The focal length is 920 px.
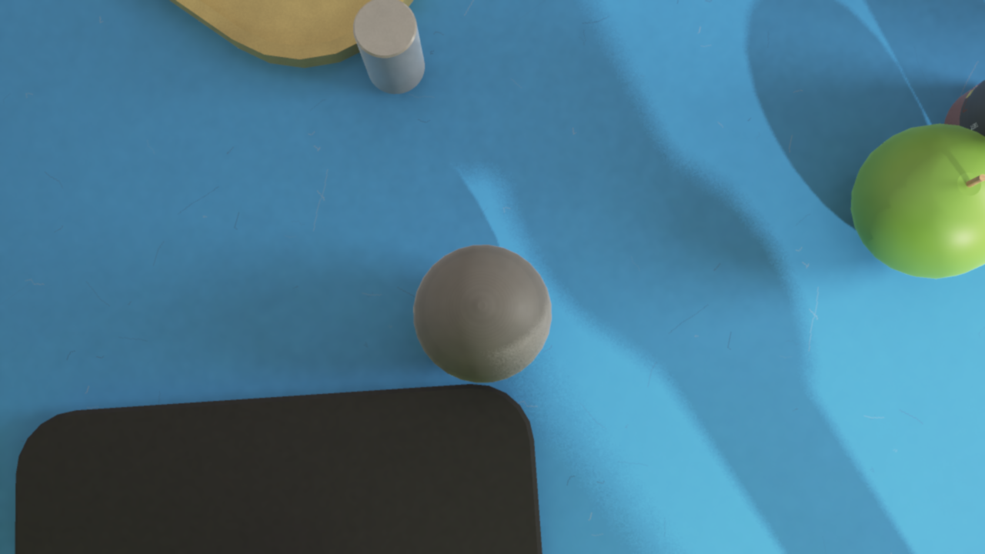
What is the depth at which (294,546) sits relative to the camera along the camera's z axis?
38.4cm

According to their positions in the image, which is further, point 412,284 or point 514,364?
point 412,284

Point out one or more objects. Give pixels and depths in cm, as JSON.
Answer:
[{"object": "cylinder", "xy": [389, 45], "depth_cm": 38.0}]

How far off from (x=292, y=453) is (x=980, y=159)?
11.85 inches

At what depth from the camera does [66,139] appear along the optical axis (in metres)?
0.421

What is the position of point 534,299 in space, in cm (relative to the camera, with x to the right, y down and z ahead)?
(1.6, 0.9, 36.1)

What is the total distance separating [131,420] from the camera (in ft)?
1.287

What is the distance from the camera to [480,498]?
0.387 metres

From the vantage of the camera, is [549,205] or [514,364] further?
[549,205]

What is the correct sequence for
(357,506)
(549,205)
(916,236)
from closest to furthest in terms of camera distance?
(916,236)
(357,506)
(549,205)

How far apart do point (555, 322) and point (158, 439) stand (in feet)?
0.582

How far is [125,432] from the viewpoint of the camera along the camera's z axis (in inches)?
15.42

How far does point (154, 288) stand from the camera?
41.1 cm

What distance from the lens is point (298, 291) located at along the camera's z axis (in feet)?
1.346

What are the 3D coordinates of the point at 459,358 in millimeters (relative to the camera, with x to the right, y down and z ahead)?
(-13, 32, 359)

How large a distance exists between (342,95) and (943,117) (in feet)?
0.902

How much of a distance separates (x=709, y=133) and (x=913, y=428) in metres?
0.157

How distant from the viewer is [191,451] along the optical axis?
390 millimetres
